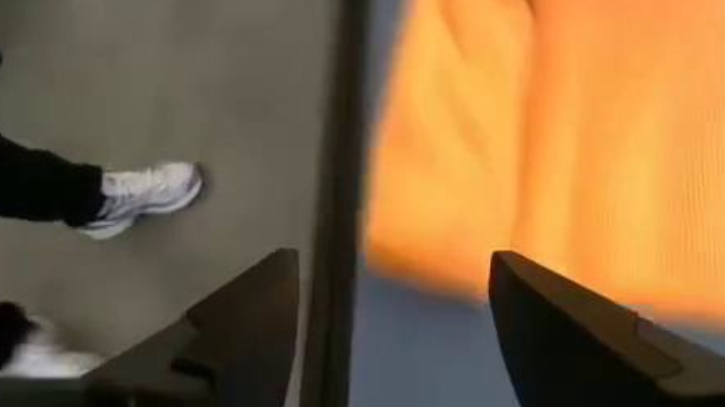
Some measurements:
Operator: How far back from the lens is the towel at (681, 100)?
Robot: 18.9 cm
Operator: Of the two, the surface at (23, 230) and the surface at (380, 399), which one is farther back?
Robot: the surface at (23, 230)
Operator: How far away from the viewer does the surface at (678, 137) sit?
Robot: 18.5 cm
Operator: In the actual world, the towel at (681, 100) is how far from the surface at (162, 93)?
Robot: 119.3 cm
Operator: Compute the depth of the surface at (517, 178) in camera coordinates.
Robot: 18.5 cm
